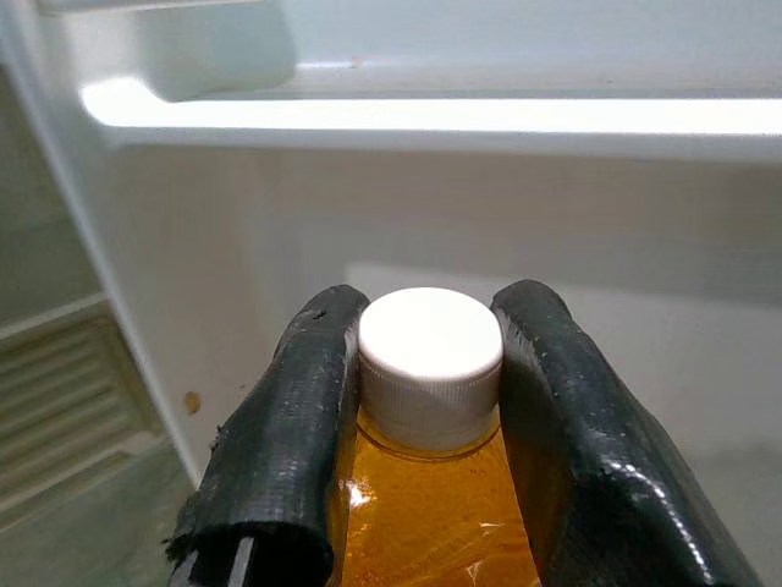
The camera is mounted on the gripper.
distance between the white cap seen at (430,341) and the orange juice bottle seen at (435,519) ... 3 centimetres.
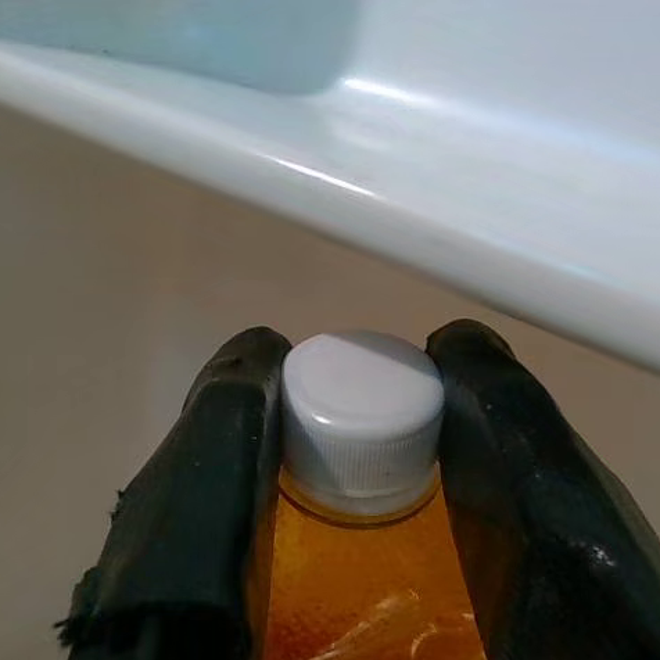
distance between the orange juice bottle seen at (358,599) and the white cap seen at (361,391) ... 4 centimetres.
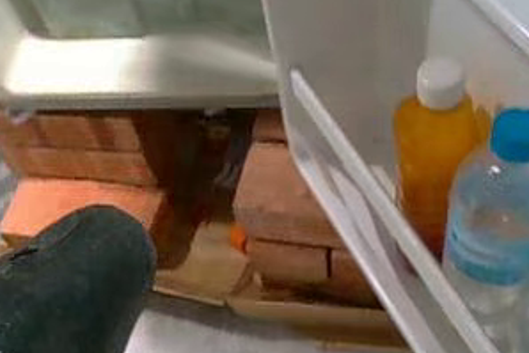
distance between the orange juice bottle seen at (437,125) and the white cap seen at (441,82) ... 3 centimetres.
